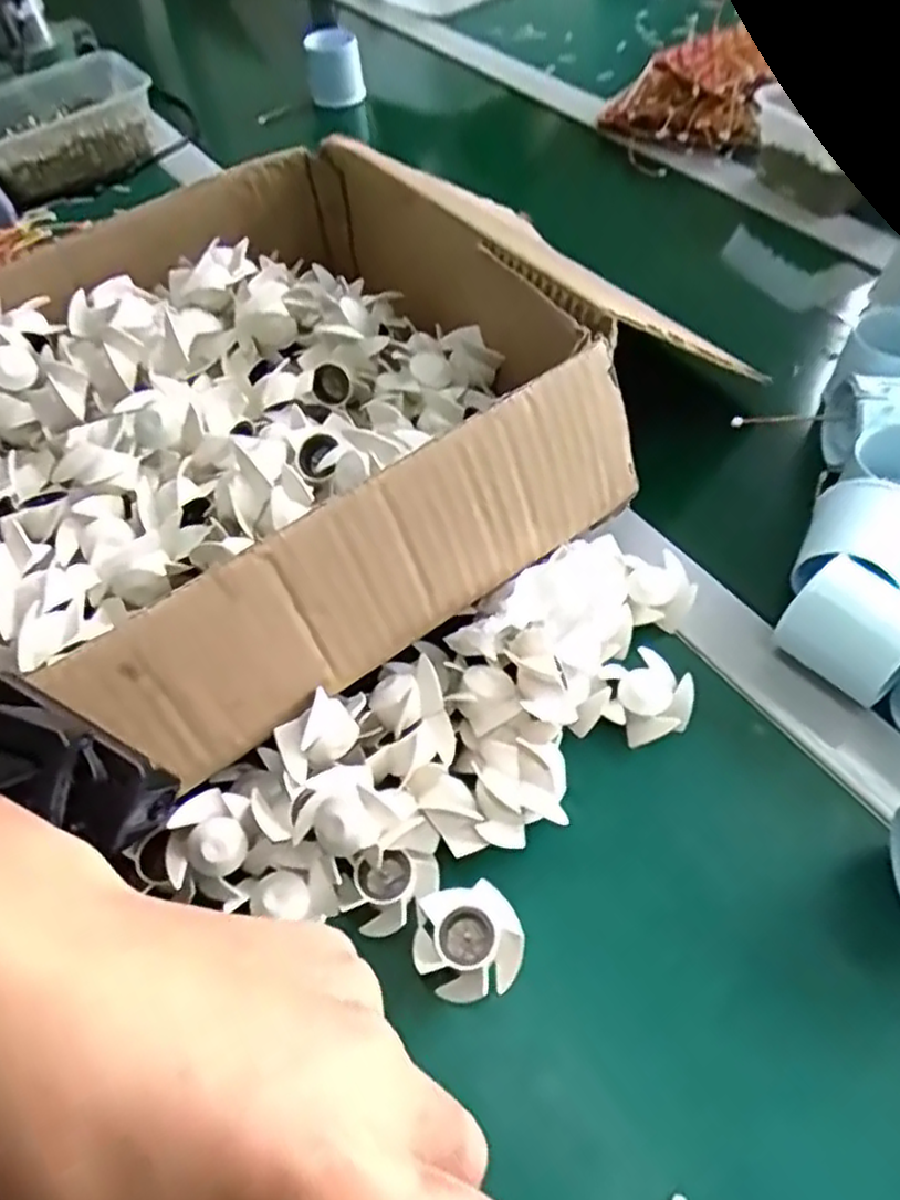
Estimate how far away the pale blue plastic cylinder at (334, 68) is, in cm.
79.8
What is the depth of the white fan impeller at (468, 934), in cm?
32.3
